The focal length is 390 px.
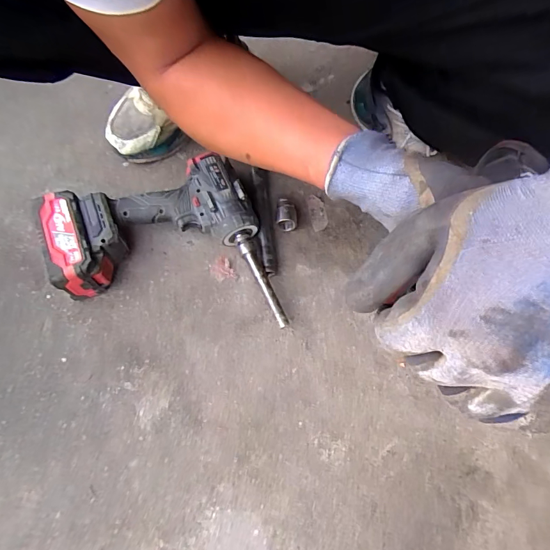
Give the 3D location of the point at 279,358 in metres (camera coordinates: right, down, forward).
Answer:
(0.006, 0.102, 0.473)

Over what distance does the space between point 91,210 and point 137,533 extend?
13.92 inches

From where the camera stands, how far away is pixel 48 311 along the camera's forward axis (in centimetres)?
47.0

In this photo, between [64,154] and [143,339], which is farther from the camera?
[64,154]

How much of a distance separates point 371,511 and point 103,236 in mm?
427

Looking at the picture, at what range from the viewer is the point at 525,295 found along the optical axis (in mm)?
150

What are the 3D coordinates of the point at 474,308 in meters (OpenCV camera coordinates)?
(0.081, 0.014, 0.157)

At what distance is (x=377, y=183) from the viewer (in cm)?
26.5

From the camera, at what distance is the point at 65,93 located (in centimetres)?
55.5

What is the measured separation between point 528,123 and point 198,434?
43.2 cm

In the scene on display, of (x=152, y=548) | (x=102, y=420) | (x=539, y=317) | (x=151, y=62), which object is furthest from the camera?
(x=102, y=420)

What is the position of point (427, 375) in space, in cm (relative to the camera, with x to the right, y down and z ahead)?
(7.8, 5.1, 19.7)

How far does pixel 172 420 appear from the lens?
44.2 cm

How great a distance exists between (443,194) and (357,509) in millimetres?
354

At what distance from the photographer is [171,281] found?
1.637 feet

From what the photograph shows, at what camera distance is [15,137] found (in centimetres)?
53.1

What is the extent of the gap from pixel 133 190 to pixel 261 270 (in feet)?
0.715

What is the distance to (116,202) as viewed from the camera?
0.468 meters

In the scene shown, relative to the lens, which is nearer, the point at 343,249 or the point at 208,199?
the point at 208,199

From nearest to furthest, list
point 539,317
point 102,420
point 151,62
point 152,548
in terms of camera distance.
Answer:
point 539,317, point 151,62, point 152,548, point 102,420

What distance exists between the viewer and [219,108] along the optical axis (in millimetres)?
314

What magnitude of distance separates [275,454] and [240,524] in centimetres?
7.6

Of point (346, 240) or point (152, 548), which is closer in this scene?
point (152, 548)
